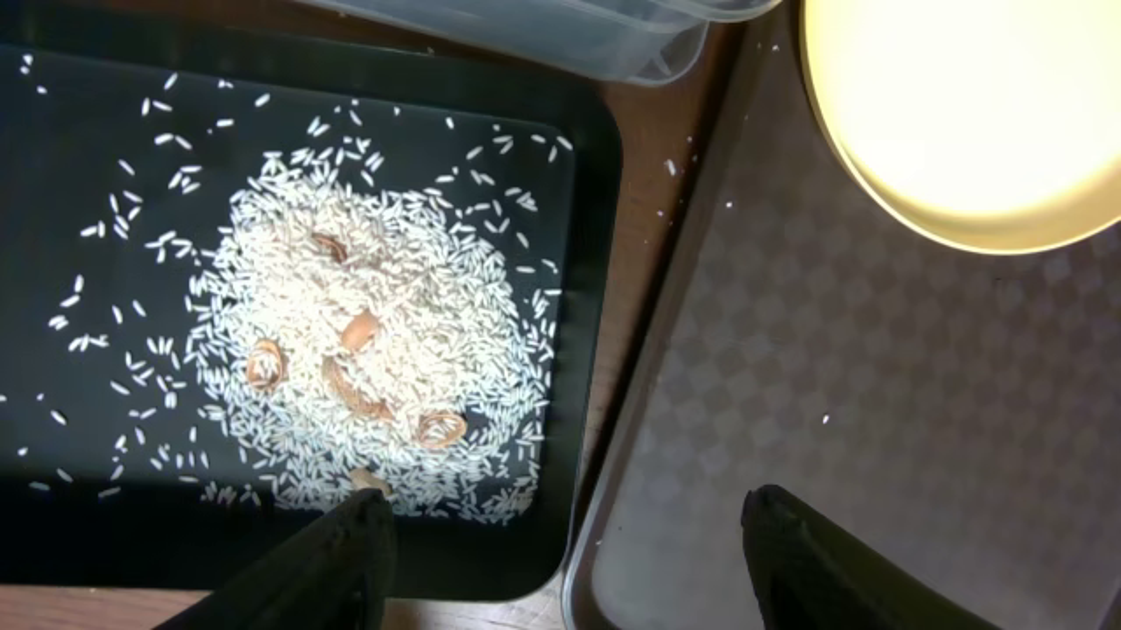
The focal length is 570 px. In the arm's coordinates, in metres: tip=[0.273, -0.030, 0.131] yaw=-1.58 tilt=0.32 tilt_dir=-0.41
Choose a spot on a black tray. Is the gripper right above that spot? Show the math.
Black tray: at (51, 524)
Where the gripper would land: (518, 344)
Gap right in the picture ≈ -0.182 m
Gap up in the picture ≈ -0.069 m
Picture right, in the arm's axes = (cos(yaw), sin(yaw)) = (cos(-1.58), sin(-1.58)) = (-0.009, -1.000)
Picture up, in the arm's axes = (-sin(yaw), cos(yaw)) = (1.000, -0.009)
Move = gap right × picture right + gap up × picture up = -0.182 × (-0.009, -1.000) + (-0.069) × (1.000, -0.009) = (-0.067, 0.183) m
Target = tip + move = (0.273, -0.030) + (-0.067, 0.183) = (0.206, 0.153) m
Length of the move = √((-0.067)² + 0.183²) = 0.195 m
Lined up (within 0.02 m)? 0.195 ≥ 0.02, so no
